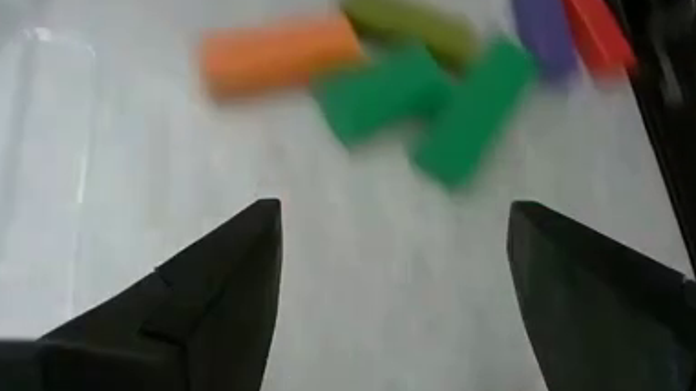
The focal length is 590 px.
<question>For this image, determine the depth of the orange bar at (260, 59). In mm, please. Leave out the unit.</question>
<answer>257</answer>
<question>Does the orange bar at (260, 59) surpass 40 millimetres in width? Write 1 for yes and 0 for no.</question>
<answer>0</answer>
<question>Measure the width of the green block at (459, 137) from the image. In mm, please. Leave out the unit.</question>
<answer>28</answer>
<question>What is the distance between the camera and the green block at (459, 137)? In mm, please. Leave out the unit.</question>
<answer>273</answer>
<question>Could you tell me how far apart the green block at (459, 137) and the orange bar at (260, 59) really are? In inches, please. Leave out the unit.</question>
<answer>3.8</answer>
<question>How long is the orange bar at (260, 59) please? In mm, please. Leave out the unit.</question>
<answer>73</answer>
